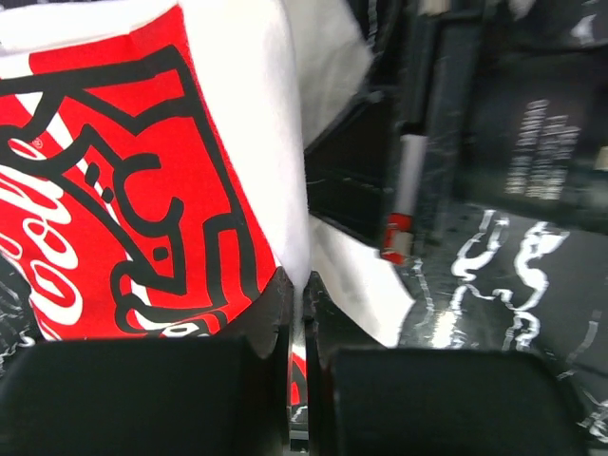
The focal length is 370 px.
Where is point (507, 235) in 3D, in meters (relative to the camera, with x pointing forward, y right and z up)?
(0.229, 0.126, -0.002)

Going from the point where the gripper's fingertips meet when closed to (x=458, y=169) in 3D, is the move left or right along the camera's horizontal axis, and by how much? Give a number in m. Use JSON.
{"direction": "right", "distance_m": 0.056}

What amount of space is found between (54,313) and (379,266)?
0.20 metres

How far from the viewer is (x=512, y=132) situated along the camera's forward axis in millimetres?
116

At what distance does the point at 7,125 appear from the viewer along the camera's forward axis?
0.17 m

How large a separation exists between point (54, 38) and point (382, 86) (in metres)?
0.14

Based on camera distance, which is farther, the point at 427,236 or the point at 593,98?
the point at 427,236

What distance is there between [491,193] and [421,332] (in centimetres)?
16.7

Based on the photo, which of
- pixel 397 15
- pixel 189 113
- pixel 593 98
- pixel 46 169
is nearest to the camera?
pixel 593 98

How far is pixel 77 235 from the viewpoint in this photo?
193mm

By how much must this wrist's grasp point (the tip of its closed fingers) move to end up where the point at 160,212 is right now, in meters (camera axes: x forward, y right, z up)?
(0.031, -0.069, 0.029)

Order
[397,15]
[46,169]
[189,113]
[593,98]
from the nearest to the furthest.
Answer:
[593,98] → [397,15] → [189,113] → [46,169]

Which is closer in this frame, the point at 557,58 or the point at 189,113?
the point at 557,58

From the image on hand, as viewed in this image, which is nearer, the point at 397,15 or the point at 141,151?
the point at 397,15

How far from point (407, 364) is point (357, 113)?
0.14m

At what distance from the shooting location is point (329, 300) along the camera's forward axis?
0.11m

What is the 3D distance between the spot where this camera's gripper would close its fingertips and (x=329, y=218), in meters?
0.04

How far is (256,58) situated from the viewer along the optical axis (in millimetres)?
126

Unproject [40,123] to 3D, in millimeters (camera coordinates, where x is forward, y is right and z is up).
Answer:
(169, -122, 50)

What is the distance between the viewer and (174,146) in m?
0.17

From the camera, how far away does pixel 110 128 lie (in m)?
0.17

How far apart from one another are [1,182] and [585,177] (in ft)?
0.81

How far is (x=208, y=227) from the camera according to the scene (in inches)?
7.02

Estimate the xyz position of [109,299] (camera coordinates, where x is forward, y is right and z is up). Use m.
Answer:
(0.207, -0.110, -0.038)

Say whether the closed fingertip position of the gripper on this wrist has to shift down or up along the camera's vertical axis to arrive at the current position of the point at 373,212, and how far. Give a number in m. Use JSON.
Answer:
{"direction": "up", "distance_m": 0.028}

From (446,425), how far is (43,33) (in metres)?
0.20

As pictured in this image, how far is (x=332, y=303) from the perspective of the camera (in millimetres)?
107
